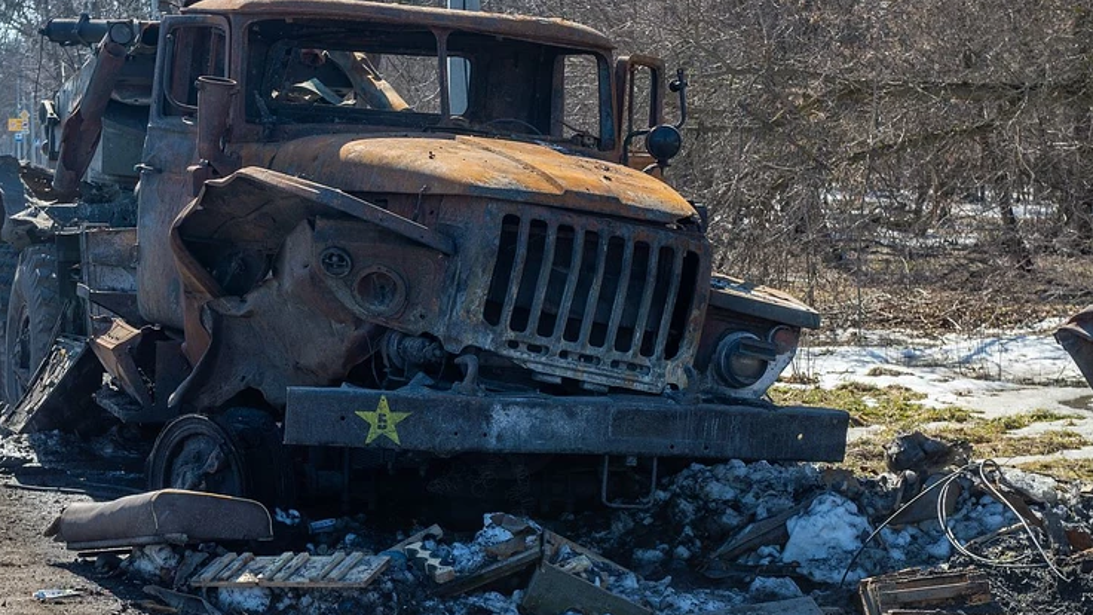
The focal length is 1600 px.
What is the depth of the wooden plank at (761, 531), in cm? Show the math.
Edge pixels: (713, 558), (799, 510)
Real size ≈ 38.7 cm
Apparent size = sqrt((799 - 713)^2 + (558 - 510)^2) = 98 px
Distance = focal length * real size / apparent size = 1600 * 38.7 / 98 = 631.8 cm
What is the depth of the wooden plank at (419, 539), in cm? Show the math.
Edge pixels: (388, 550), (443, 533)
Real size ≈ 21.5 cm
Apparent size = sqrt((443 - 388)^2 + (550 - 533)^2) = 58 px
Distance = focal length * real size / apparent size = 1600 * 21.5 / 58 = 593.1 cm
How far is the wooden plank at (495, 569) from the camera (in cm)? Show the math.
Edge pixels: (438, 595), (542, 555)
Real size ≈ 38.6 cm
Apparent size = sqrt((542 - 438)^2 + (595 - 555)^2) = 111 px
Distance = focal length * real size / apparent size = 1600 * 38.6 / 111 = 556.4 cm
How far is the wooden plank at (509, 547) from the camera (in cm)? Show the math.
Edge pixels: (487, 556), (537, 536)
Real size ≈ 18.9 cm
Apparent size = sqrt((537 - 487)^2 + (556 - 536)^2) = 54 px
Distance = focal length * real size / apparent size = 1600 * 18.9 / 54 = 560.0 cm
